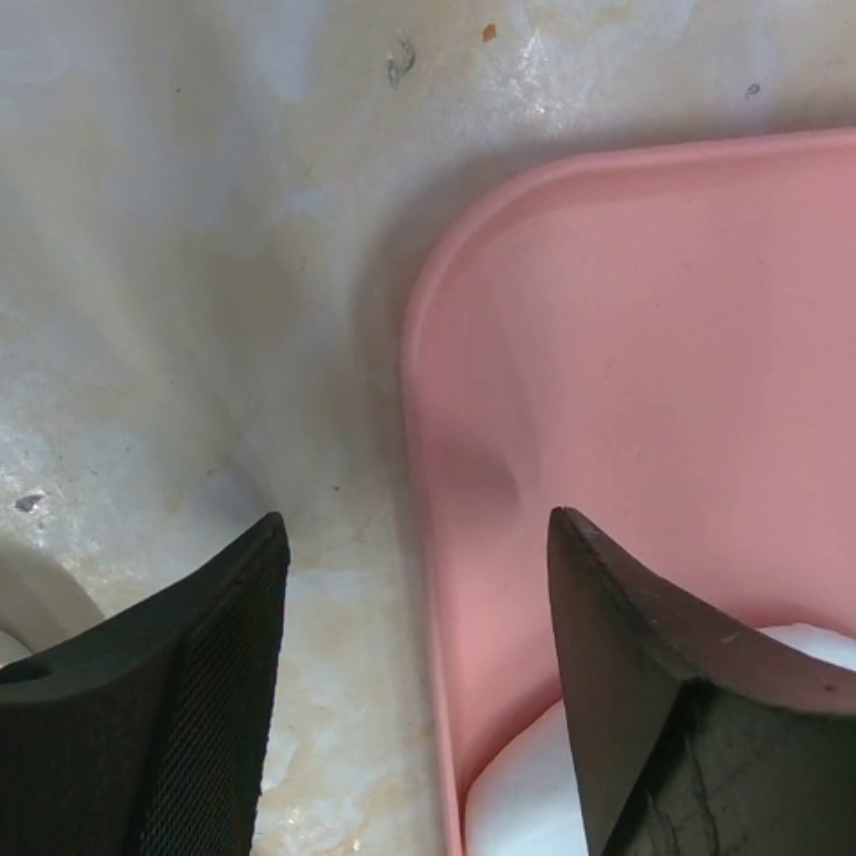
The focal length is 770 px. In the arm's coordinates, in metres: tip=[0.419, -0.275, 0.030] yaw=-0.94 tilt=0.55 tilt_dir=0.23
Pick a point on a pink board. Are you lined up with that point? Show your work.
Pink board: pixel (790, 346)
Where the gripper would land: (412, 506)
Gap right in the picture ≈ 0.082 m
Gap up in the picture ≈ 0.029 m
Picture right, in the arm's axes = (cos(yaw), sin(yaw)) = (cos(-0.94), sin(-0.94)) = (0.590, -0.808)
Picture up, in the arm's axes = (-sin(yaw), cos(yaw)) = (0.808, 0.590)
Move = gap right · picture right + gap up · picture up = 0.082 · (0.590, -0.808) + 0.029 · (0.808, 0.590) = (0.072, -0.049) m
Goal = tip + move = (0.419, -0.275) + (0.072, -0.049) = (0.491, -0.324) m
Distance to move = √(0.072² + (-0.049)²) = 0.087 m
Lined up (within 0.02 m)? 0.087 ≥ 0.02, so no
